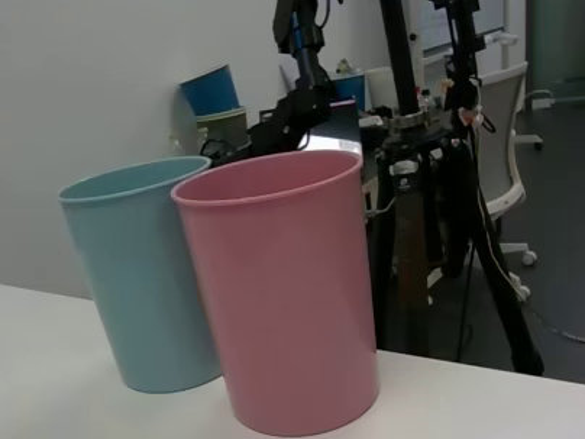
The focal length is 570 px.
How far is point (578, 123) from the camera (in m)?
5.46
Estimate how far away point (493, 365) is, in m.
1.96
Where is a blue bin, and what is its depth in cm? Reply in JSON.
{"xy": [129, 238], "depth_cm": 54.2}
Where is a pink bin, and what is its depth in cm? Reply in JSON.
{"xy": [281, 267], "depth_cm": 43.7}
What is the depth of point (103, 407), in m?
0.61
